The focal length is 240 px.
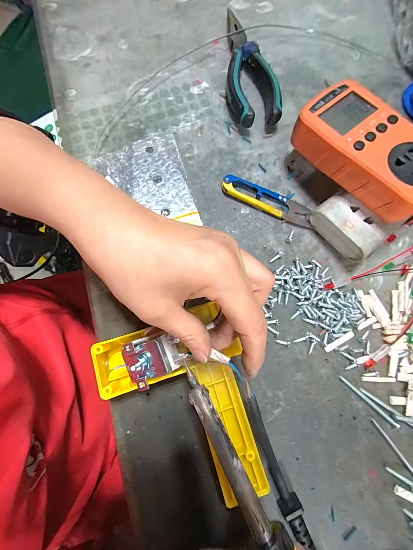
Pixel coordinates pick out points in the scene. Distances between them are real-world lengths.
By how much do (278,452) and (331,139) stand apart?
0.267 metres

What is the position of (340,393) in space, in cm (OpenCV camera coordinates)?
(12.1, 10.7, 21.5)

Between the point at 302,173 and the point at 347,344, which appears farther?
the point at 302,173

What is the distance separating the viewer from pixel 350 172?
203mm

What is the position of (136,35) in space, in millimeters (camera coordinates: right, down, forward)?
(-82, -282, 279)

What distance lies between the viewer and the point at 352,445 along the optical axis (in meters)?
0.206

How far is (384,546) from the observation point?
7.60 inches

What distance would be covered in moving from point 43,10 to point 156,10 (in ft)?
0.427

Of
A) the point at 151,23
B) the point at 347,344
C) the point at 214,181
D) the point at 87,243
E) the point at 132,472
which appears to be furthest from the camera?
the point at 151,23

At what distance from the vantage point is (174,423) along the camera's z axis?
0.670 feet

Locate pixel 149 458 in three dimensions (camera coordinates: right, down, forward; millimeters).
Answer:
(-48, 153, 198)

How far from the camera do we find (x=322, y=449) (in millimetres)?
205

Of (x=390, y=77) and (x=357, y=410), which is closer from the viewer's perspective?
(x=357, y=410)

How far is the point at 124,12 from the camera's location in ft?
0.933

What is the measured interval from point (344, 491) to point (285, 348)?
0.122 m

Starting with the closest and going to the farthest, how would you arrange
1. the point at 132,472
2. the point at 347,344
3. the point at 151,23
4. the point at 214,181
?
the point at 132,472, the point at 347,344, the point at 214,181, the point at 151,23

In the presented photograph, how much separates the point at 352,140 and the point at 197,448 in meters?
0.288

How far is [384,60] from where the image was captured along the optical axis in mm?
289

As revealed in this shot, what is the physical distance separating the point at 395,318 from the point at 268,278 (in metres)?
0.155

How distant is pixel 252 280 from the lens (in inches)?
6.42

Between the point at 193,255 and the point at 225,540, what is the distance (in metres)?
0.222

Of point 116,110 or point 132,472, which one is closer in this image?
point 132,472

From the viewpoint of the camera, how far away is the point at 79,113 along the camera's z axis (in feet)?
0.835
